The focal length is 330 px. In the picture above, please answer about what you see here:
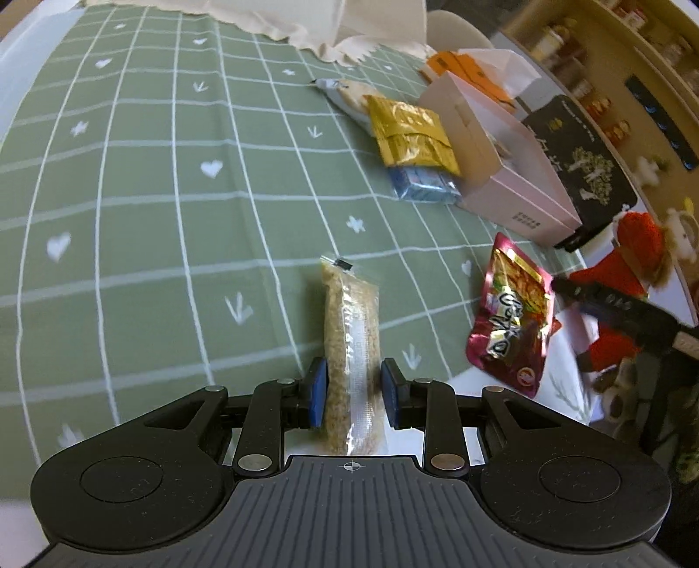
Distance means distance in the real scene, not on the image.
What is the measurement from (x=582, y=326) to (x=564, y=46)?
58.00 inches

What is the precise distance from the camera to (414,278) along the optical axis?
231 millimetres

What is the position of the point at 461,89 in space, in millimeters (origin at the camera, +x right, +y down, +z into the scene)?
(153, -273, 369)

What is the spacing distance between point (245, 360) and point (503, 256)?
22.1 centimetres

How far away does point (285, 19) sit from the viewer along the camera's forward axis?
0.998 ft

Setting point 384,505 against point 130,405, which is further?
point 130,405

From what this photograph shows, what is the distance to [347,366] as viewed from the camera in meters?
0.14

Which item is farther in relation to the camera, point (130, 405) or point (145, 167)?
point (145, 167)

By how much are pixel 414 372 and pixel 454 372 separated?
0.04 m

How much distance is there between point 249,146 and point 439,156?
0.546 feet

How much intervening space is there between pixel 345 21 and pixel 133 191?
55.5cm

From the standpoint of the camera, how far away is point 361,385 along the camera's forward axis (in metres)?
0.14

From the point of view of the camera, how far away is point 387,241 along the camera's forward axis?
0.768 feet

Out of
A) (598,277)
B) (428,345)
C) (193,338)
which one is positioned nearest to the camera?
(193,338)

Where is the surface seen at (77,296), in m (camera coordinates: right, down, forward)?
(-0.129, 0.003, 0.116)

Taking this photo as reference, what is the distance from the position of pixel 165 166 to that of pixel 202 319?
0.334 feet

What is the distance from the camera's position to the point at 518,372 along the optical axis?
0.22 meters

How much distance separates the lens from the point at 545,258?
380 millimetres

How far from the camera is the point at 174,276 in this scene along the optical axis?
146mm

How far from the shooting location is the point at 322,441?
0.14 m

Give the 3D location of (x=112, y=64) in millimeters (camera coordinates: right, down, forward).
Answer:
(-206, -195, 175)

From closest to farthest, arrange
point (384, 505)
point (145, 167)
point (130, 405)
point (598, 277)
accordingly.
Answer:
point (384, 505)
point (130, 405)
point (145, 167)
point (598, 277)

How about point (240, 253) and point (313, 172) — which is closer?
point (240, 253)
